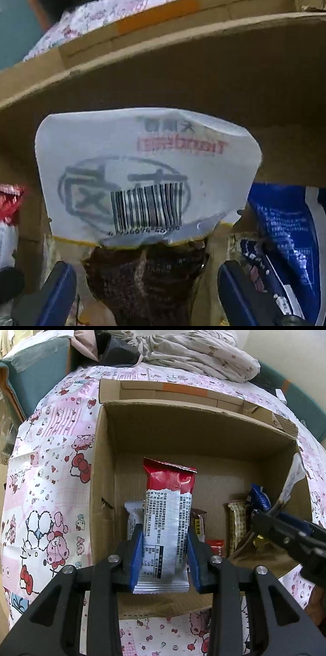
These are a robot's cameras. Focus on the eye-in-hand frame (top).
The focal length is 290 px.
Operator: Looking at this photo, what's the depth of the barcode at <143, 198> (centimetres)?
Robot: Roughly 10.5 centimetres from the viewpoint.
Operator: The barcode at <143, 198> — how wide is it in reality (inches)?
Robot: My estimate is 0.7 inches.
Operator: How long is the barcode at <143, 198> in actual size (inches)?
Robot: Roughly 1.0 inches at its longest.
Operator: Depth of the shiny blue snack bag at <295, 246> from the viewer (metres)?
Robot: Roughly 0.140 metres.
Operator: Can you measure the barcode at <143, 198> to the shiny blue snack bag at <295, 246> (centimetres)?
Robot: Estimated: 9.2 centimetres.
